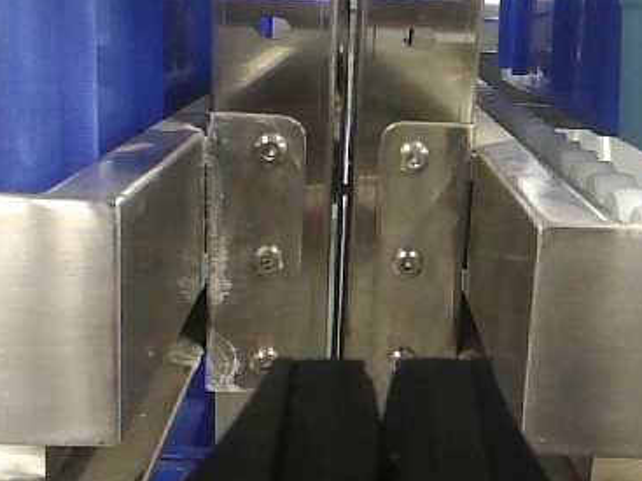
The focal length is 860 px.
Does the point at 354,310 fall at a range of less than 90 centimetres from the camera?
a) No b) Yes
b
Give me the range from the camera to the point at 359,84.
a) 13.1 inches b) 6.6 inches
a
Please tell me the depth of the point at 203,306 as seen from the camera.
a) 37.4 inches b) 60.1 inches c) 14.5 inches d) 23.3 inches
c
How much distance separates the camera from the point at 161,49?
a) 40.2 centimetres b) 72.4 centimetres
a
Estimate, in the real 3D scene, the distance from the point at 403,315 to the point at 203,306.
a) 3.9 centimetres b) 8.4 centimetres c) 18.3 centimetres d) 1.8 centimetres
b
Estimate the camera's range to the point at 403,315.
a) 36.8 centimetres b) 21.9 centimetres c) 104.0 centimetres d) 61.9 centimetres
a
